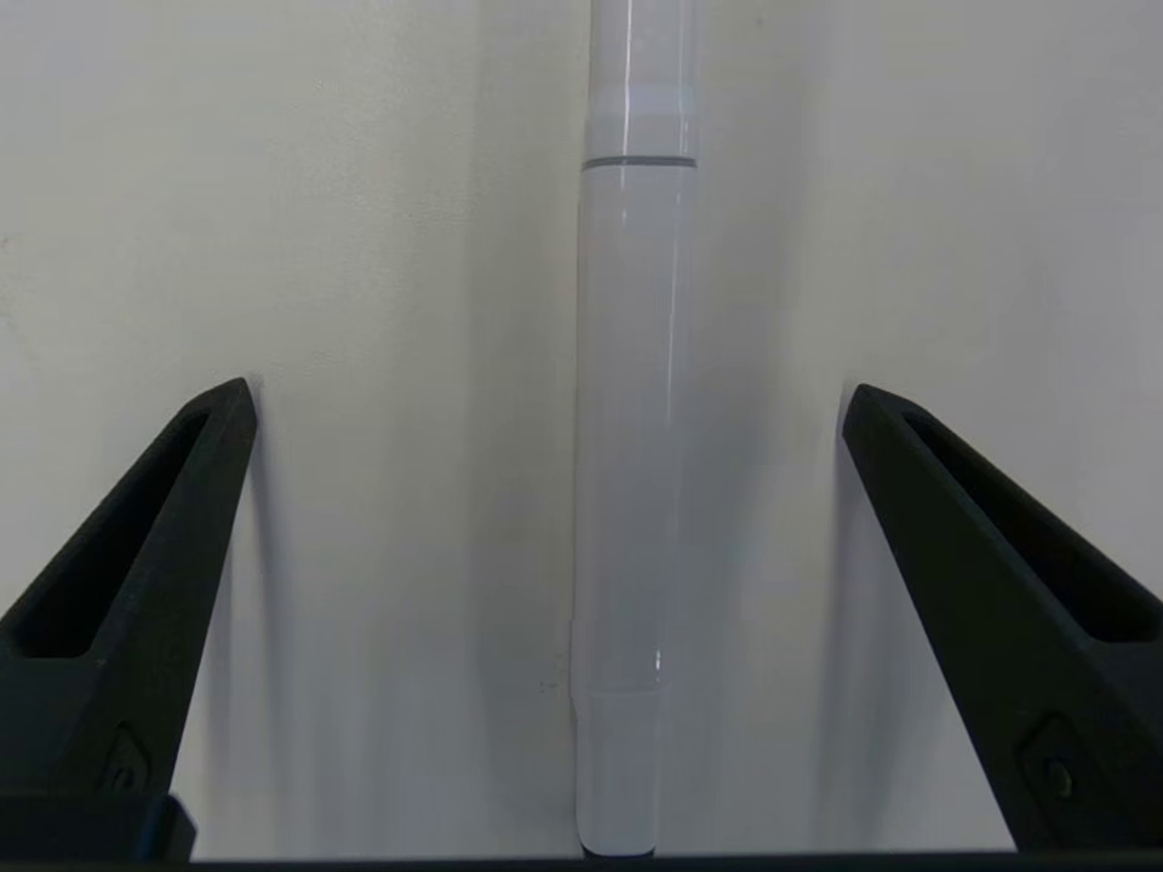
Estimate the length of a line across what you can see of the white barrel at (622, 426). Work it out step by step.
True size ≈ 1.7 cm
Opposite edges: (576, 424), (680, 429)
Apparent size = sqrt((680 - 576)^2 + (429 - 424)^2) = 104 px
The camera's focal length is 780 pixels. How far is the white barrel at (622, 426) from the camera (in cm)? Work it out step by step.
Depth = focal length * true size / apparent size = 780 * 1.7 / 104 = 12.8 cm
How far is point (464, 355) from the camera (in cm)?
13.0
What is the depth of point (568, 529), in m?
0.137
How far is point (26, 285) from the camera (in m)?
0.128
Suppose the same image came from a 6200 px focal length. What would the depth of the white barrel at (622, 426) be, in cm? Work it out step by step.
Depth = focal length * true size / apparent size = 6200 * 1.7 / 104 = 101.3 cm
